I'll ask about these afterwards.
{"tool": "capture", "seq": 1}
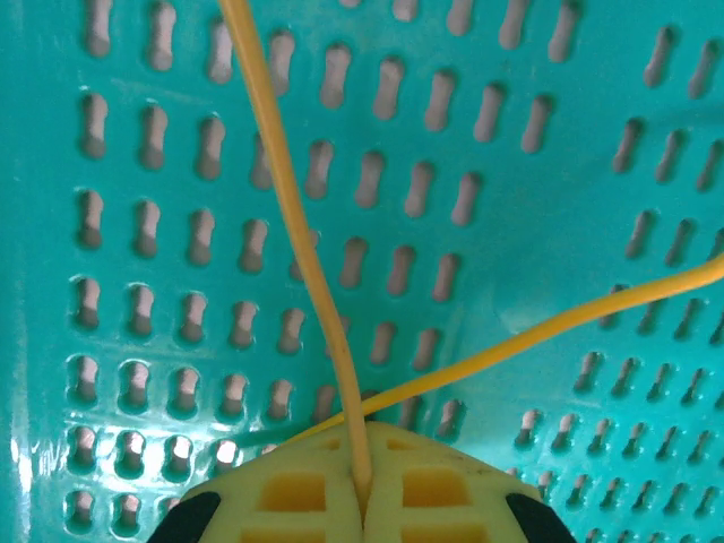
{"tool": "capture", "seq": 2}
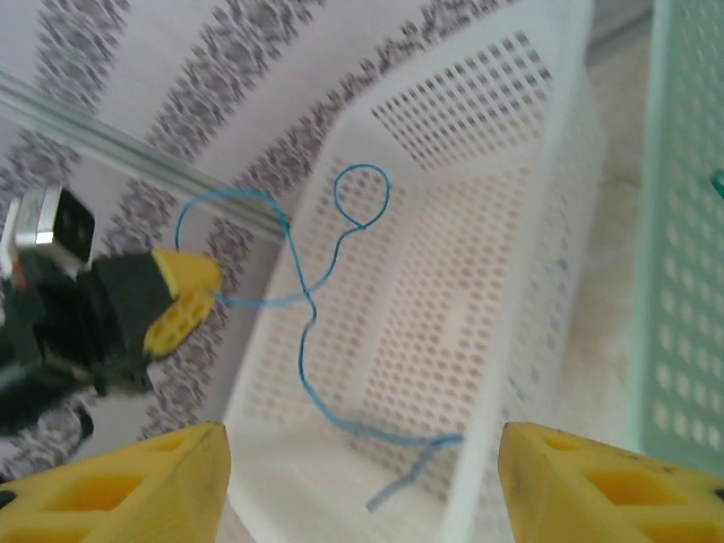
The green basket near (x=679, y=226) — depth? 18.4 cm
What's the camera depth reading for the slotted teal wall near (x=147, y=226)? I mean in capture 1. 7.9 cm
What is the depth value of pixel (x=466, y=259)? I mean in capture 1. 8.8 cm
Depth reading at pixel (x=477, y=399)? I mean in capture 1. 9.8 cm
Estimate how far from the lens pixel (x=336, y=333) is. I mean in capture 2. 41.2 cm
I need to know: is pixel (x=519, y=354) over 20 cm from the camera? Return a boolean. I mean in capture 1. False
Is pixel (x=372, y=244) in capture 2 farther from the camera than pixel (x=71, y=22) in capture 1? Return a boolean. True
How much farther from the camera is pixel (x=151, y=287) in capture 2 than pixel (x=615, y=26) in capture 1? 17.6 cm
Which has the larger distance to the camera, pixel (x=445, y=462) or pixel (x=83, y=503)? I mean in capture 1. Pixel (x=83, y=503)
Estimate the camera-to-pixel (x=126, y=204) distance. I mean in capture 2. 63.2 cm
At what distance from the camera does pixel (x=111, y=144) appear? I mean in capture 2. 61.6 cm
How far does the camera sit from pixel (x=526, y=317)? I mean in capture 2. 19.1 cm
